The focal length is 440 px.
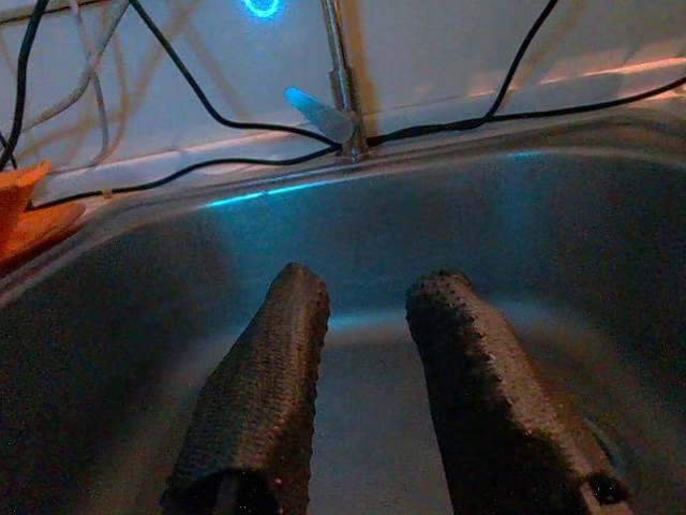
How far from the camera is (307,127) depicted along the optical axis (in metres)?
0.463

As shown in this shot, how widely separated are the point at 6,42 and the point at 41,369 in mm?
348

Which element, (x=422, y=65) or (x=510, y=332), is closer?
(x=510, y=332)

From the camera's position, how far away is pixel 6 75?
0.442 m

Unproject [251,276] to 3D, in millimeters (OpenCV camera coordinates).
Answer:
(-90, 25, 427)

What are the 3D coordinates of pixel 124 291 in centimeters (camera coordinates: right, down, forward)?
(-18.9, 3.5, 37.0)

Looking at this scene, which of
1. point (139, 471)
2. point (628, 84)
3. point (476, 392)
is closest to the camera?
point (476, 392)

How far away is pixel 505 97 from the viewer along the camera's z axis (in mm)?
443

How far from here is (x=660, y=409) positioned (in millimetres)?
294

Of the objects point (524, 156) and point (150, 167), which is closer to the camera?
point (524, 156)

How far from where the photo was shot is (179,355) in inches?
16.25

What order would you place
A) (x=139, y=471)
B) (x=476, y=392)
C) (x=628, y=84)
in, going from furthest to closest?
1. (x=628, y=84)
2. (x=139, y=471)
3. (x=476, y=392)

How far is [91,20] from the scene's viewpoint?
0.426 meters

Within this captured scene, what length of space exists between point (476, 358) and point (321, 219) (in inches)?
13.77

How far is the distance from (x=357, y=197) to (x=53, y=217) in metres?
0.290

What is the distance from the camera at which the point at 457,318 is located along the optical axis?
77 millimetres

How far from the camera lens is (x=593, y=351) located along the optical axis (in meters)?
0.354

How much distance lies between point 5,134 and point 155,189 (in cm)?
17.3

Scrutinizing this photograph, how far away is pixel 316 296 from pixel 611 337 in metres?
0.345

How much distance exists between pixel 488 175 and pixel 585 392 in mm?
196

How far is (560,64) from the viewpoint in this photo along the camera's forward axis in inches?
17.14

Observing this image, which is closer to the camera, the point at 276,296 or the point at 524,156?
the point at 276,296

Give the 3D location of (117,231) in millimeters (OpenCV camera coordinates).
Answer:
(-203, -18, 386)
